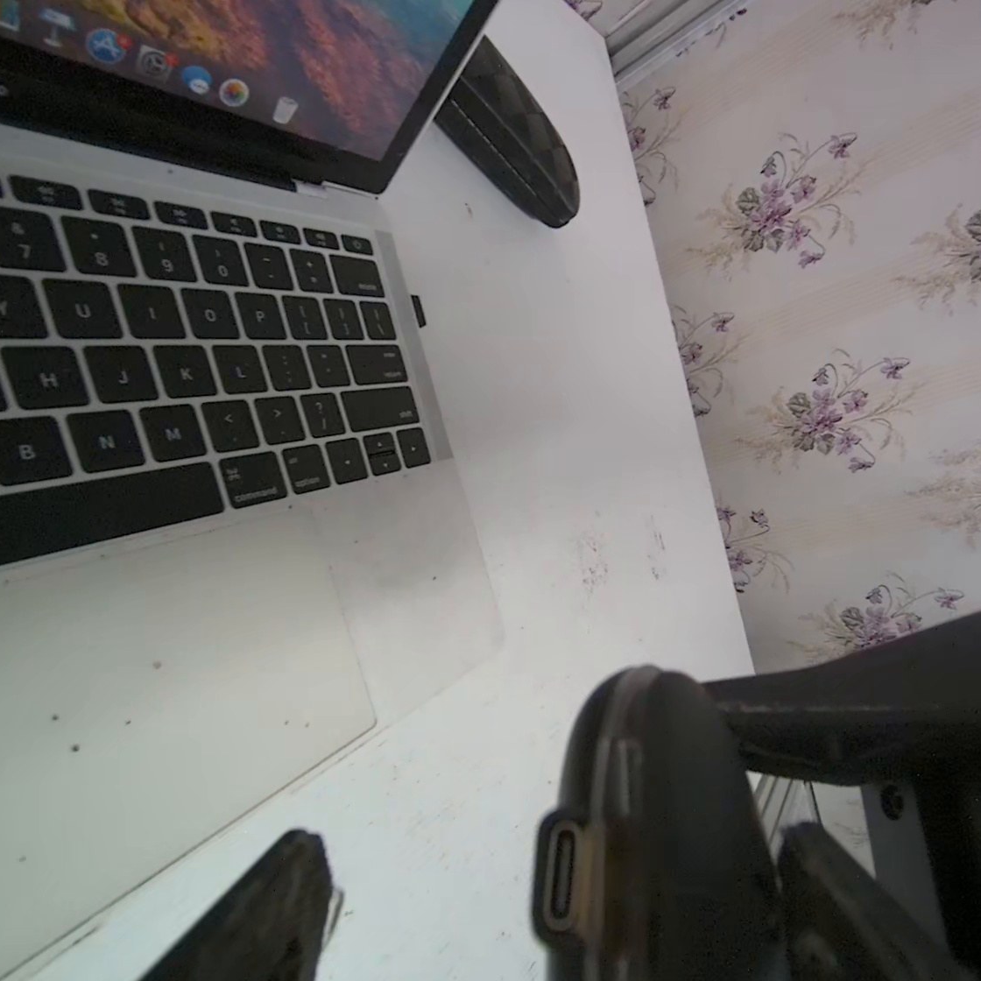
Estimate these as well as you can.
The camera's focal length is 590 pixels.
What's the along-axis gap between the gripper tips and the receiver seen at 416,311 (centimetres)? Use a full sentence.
Projected onto the approach axis, the distance from the fingertips to the receiver seen at 416,311 comes to 24.6 centimetres.
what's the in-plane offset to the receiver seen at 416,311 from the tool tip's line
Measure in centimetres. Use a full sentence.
Pointing the fingers straight at the receiver seen at 416,311 calls for a shift of 7.0 centimetres left and 4.1 centimetres up.
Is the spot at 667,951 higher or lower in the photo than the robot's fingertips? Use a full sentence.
The spot at 667,951 is lower in the photo.
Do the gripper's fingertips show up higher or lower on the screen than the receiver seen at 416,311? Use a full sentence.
In the camera image, the gripper's fingertips appear lower than the receiver seen at 416,311.
